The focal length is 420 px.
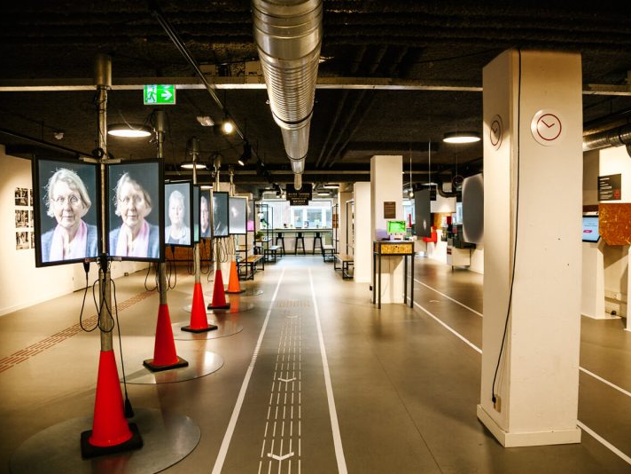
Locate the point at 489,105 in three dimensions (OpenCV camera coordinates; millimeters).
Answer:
(1376, -1039, 3257)

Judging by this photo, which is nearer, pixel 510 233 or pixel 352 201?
pixel 510 233

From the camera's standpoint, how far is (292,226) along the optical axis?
23.0 metres

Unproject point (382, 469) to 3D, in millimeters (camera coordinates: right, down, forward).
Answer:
(435, 1505, 2699)

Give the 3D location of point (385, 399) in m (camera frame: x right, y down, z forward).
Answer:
(0.64, 1.48, 3.78)

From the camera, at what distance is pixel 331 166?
12.3 meters

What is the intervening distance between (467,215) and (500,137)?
4.44ft

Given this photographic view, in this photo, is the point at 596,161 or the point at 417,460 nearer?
the point at 417,460

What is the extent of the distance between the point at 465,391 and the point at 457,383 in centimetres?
23

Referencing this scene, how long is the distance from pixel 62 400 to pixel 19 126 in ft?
19.0

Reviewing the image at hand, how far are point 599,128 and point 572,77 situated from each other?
3.64 metres

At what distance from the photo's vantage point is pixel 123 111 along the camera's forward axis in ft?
22.4

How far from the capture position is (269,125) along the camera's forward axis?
25.4 ft

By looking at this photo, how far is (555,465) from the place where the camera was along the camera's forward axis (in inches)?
107

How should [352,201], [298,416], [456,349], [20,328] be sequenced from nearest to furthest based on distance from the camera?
[298,416]
[456,349]
[20,328]
[352,201]

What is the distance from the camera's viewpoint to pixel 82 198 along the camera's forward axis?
290cm

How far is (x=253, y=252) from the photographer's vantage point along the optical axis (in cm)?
1575

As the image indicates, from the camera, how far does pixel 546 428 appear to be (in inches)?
117

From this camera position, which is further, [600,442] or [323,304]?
[323,304]

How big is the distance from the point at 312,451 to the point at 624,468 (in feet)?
6.73

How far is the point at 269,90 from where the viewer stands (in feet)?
11.3

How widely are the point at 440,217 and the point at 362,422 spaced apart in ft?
46.7

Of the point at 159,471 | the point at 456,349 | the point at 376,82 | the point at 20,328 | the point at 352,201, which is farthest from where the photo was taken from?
the point at 352,201
